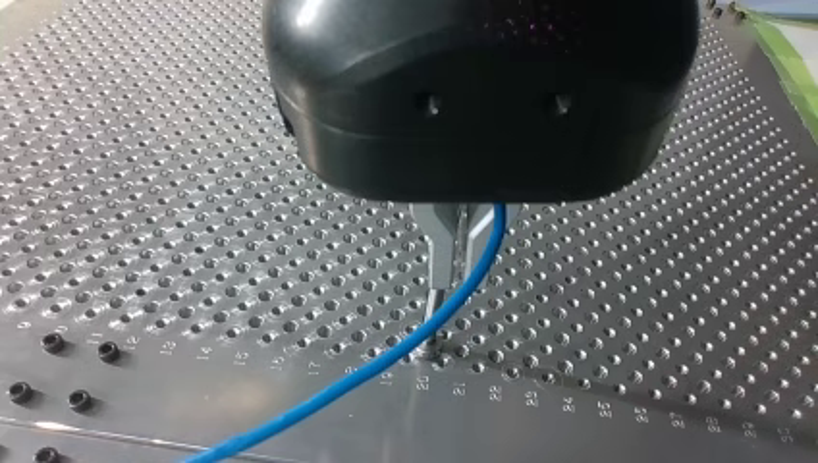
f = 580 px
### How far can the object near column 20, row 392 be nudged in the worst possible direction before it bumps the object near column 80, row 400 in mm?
18

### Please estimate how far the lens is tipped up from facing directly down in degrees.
47

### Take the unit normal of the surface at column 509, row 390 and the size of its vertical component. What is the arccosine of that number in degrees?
0

